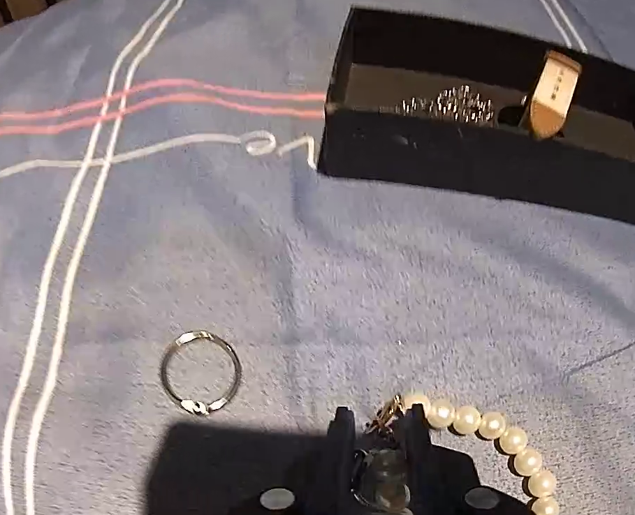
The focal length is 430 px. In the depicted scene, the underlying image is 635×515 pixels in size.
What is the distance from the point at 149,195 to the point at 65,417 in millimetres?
101

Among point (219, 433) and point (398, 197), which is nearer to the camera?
point (219, 433)

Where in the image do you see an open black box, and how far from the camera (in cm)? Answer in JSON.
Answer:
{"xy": [513, 165], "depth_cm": 16.6}

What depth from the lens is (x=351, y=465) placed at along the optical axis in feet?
0.30

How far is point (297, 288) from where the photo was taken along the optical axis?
6.34 inches

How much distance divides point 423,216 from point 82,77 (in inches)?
9.03

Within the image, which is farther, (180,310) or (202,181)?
(202,181)

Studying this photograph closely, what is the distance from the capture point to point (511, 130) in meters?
0.15

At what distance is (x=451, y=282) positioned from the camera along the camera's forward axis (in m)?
0.16

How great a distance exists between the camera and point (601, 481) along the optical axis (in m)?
0.11

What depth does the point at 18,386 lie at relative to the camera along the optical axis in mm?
135

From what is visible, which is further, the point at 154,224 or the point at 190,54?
the point at 190,54

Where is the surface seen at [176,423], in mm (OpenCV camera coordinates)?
(-50, 55, 133)

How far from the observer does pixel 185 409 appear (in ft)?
0.45

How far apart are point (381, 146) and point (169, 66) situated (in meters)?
0.15

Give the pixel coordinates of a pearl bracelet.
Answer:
(513, 444)

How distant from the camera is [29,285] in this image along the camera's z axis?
0.16 m

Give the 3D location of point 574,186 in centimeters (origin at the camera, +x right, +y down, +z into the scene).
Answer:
(11.4, -3.5, 16.8)

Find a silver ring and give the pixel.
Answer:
[200, 371]

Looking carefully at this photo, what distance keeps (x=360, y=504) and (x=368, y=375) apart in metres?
0.04
